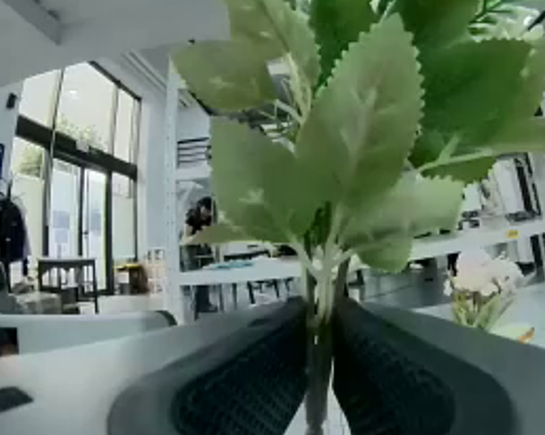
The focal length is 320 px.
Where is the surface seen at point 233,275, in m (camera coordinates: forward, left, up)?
(1.276, 0.153, -0.228)

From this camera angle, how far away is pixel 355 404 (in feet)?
0.337

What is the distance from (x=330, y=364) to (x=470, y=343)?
0.172 ft

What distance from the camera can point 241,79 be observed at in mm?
96

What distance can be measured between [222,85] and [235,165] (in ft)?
0.090

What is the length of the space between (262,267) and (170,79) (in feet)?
3.100

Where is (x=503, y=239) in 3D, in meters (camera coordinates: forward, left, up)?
(1.102, -0.918, -0.128)

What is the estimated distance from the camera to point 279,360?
3.93 inches

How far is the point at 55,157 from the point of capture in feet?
14.978

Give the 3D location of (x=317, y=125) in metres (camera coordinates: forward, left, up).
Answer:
(0.085, -0.012, 0.025)

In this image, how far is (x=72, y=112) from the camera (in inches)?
191.55

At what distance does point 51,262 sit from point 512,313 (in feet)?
15.355

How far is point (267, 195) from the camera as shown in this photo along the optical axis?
97mm

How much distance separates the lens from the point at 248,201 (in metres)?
0.099

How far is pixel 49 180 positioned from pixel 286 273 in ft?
15.554

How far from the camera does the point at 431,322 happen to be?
0.092 meters

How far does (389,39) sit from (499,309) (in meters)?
0.557

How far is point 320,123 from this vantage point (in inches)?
3.33
